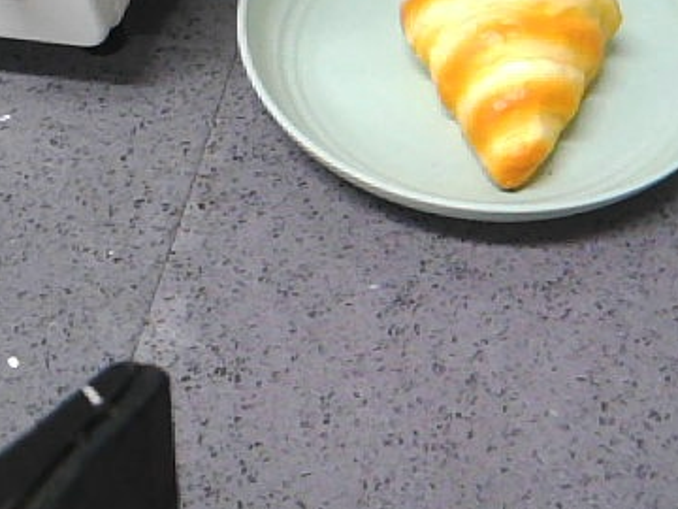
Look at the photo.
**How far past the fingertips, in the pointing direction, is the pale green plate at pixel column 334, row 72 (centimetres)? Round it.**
That'd be 26 cm.

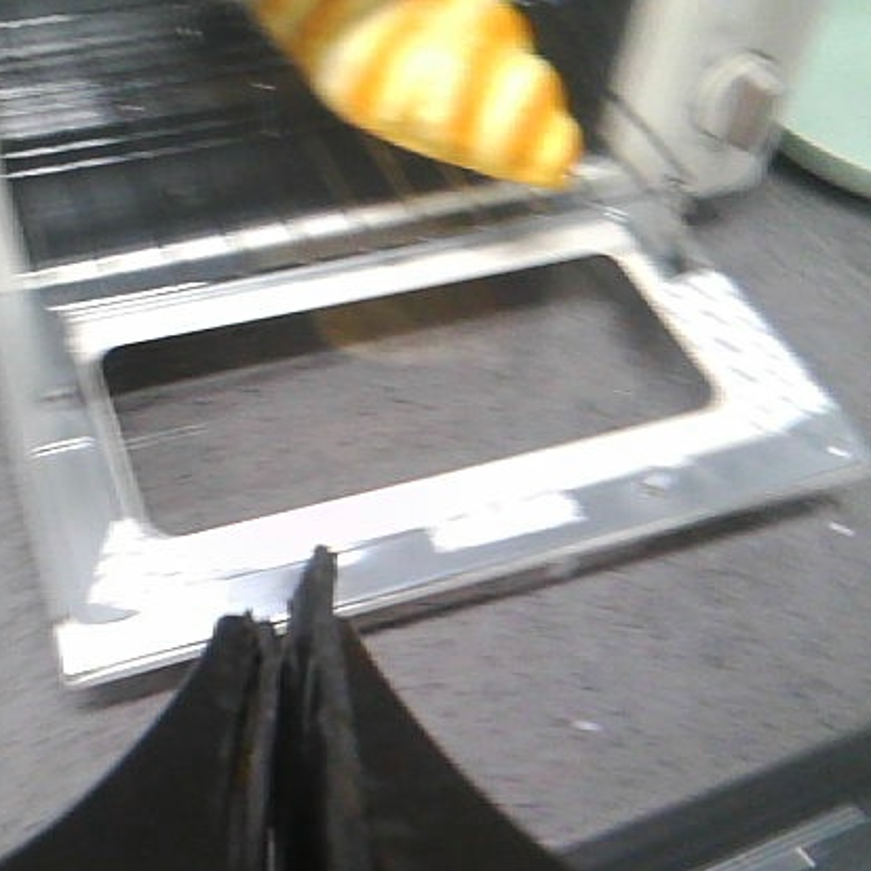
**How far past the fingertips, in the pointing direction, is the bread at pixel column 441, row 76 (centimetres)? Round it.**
That'd be 29 cm.

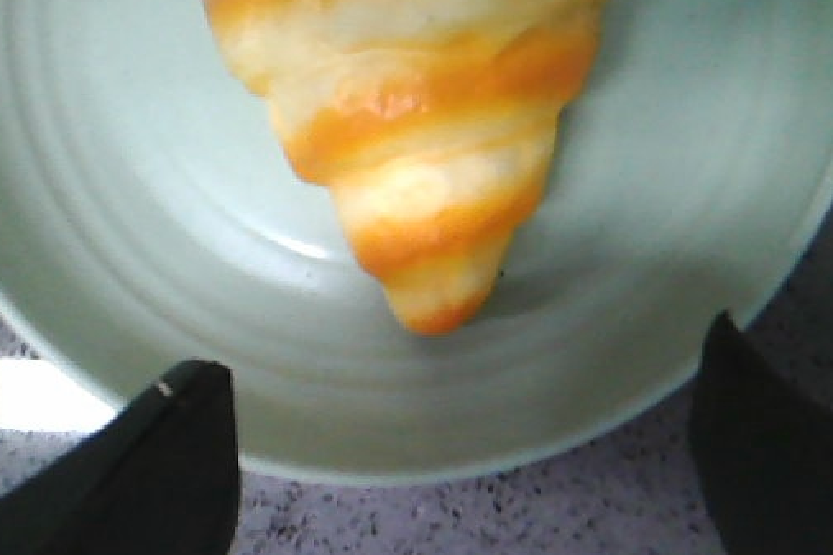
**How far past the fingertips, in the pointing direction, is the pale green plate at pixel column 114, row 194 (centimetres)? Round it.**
That'd be 6 cm.

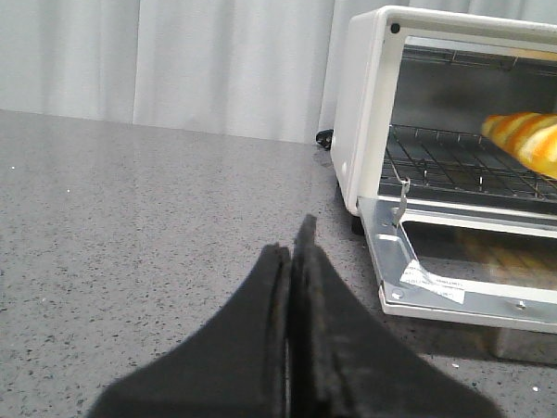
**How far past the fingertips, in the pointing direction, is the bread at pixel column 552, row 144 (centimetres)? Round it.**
That'd be 28 cm.

